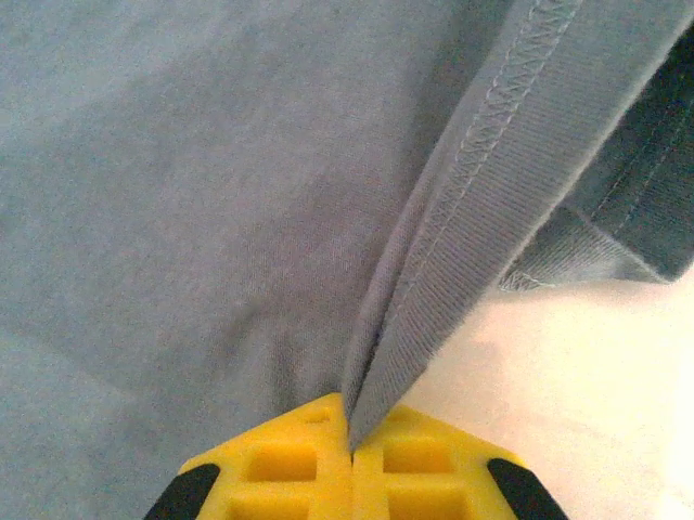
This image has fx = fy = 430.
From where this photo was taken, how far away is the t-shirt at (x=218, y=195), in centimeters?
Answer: 11.4
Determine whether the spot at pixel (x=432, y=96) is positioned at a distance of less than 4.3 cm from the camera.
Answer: No
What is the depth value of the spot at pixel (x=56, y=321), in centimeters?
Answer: 11.0
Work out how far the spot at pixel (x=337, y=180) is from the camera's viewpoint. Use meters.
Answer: 0.105
